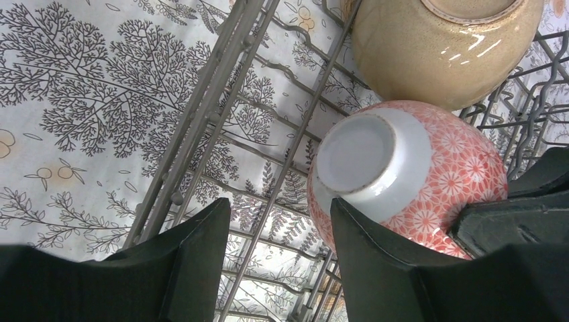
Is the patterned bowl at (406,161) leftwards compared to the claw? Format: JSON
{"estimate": false}

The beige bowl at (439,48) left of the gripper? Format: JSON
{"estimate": false}

